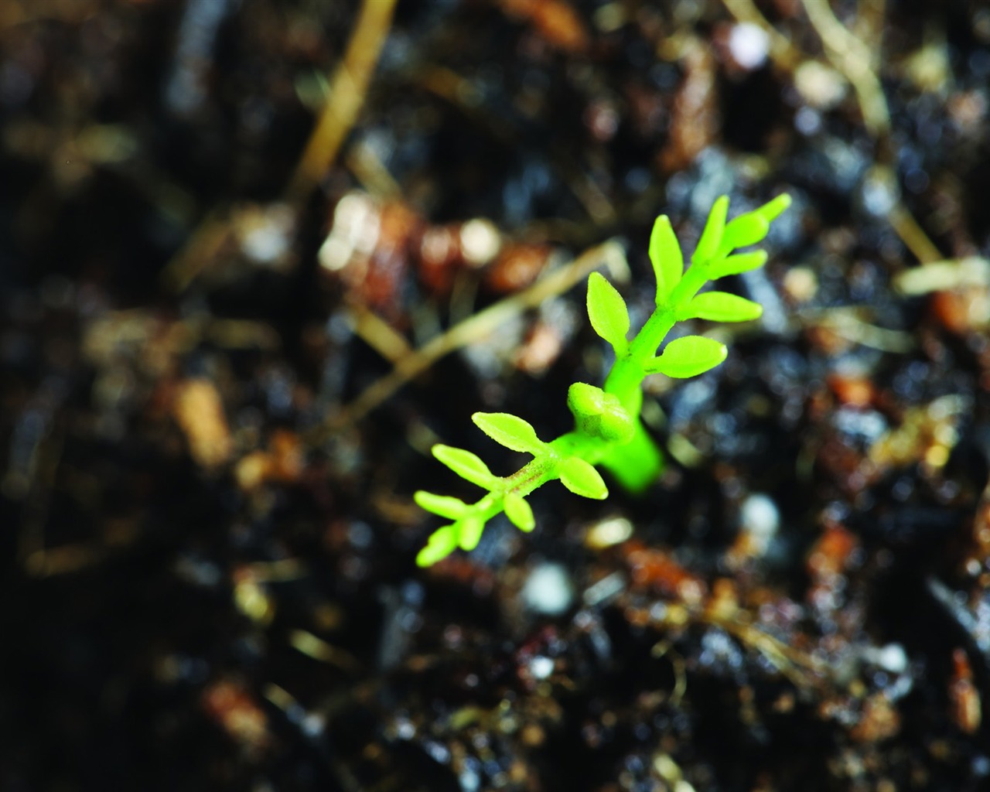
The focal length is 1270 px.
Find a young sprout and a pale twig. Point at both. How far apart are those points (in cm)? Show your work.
Young sprout: pixel (622, 384), depth ≈ 5.5 cm
Pale twig: pixel (476, 329), depth ≈ 7.1 cm
Difference in the image plane ≈ 0.7 cm
Depth difference = 7.1 − 5.5 = 1.6 cm
Distance = √(difference in the image plane² + depth difference²) = √(0.7² + 1.6²) = 1.7 cm
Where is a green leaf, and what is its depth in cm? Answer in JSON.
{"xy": [665, 257], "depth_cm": 5.4}
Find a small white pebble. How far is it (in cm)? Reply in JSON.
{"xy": [759, 520], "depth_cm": 6.4}
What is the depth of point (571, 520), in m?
0.07
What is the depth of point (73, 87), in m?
0.09
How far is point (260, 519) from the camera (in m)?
0.07
